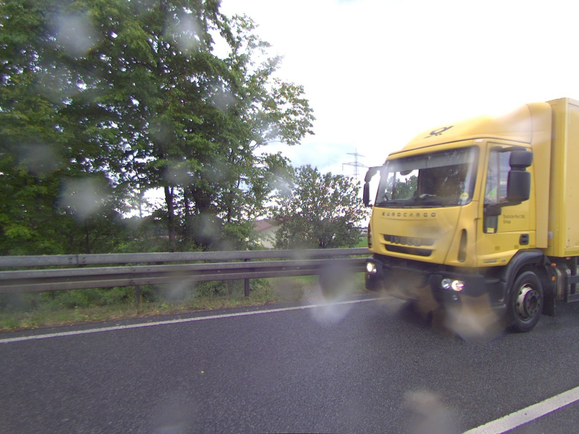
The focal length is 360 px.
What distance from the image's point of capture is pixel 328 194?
117 feet

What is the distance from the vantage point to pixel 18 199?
25.7 ft

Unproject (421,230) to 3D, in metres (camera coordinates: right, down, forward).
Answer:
(2.34, 0.22, 6.23)

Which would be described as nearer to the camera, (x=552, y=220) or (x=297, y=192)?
(x=552, y=220)

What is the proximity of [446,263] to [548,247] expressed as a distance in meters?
1.45

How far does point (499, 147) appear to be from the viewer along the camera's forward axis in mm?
5291

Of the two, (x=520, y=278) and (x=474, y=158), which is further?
(x=474, y=158)

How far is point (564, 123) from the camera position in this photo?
5.47m

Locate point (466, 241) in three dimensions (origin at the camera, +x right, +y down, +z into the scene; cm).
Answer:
(271, 36, 536)

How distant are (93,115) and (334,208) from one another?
29400mm

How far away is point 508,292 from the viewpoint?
494cm

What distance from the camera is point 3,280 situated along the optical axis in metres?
5.20

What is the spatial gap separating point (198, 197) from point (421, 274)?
7.33 m

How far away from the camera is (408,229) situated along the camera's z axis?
21.9 ft

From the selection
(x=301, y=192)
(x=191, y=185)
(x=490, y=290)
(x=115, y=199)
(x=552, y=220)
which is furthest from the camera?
(x=301, y=192)

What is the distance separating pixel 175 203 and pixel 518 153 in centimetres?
1000

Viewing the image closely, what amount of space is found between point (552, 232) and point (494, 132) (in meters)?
1.73

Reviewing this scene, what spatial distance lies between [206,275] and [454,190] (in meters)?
5.12

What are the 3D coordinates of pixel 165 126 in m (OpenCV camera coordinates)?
(-2.72, -1.93, 7.94)

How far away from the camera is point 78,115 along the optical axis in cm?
809

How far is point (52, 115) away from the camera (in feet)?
22.4

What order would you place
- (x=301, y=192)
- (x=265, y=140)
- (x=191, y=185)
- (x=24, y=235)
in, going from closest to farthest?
(x=24, y=235) < (x=191, y=185) < (x=265, y=140) < (x=301, y=192)

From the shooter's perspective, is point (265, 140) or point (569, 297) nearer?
point (569, 297)
